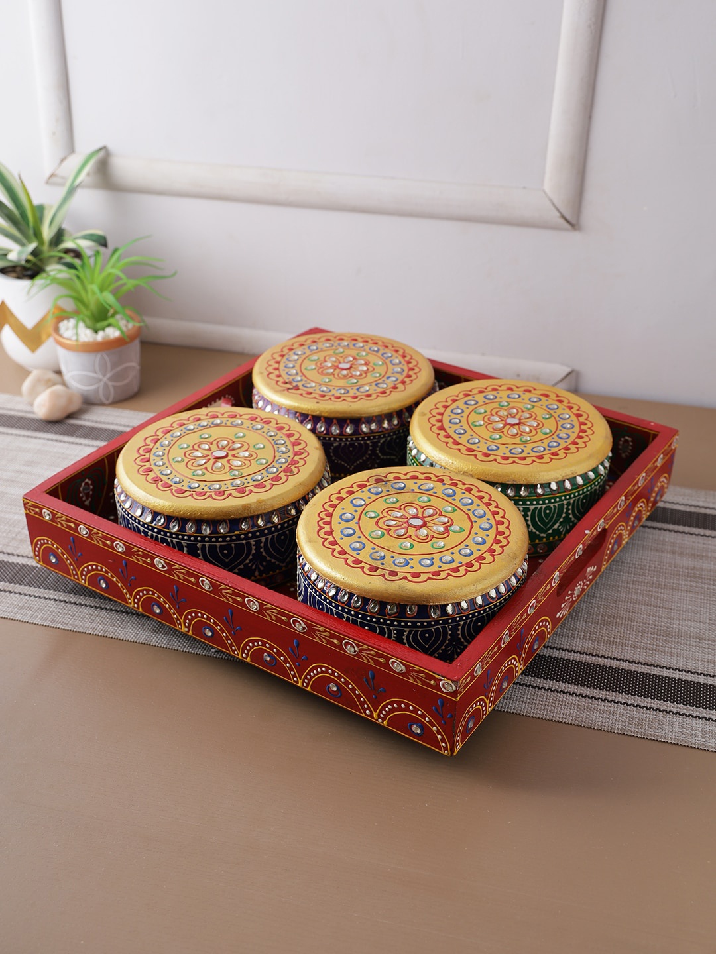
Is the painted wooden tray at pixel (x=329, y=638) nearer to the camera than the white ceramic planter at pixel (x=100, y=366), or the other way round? painted wooden tray
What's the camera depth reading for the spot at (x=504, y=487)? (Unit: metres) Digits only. 0.740
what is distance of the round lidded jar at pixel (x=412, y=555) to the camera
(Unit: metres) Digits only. 0.670
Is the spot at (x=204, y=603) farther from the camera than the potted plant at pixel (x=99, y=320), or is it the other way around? potted plant at pixel (x=99, y=320)
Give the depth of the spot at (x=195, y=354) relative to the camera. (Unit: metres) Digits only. 1.102
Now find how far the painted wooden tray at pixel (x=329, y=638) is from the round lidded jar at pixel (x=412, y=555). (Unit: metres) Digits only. 0.054
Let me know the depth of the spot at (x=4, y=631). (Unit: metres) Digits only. 0.749
